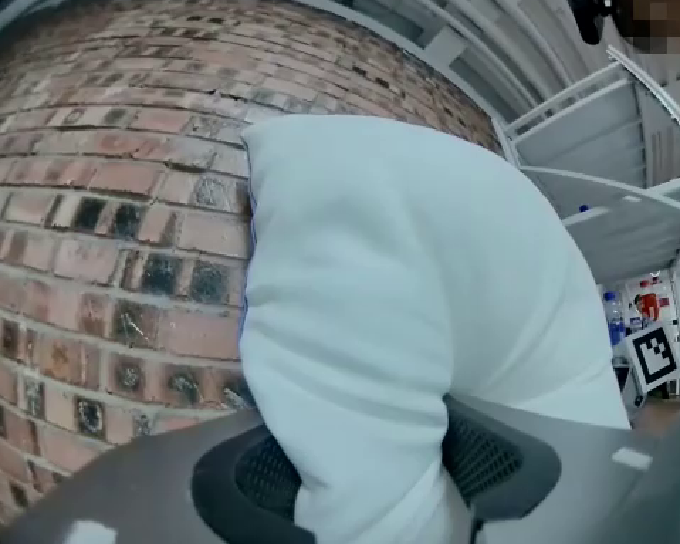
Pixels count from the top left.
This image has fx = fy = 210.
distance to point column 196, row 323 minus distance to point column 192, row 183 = -1.6in.
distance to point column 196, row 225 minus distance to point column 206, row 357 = 1.5in.
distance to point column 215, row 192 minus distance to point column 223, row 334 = 1.7in.
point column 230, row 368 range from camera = 9.0in.
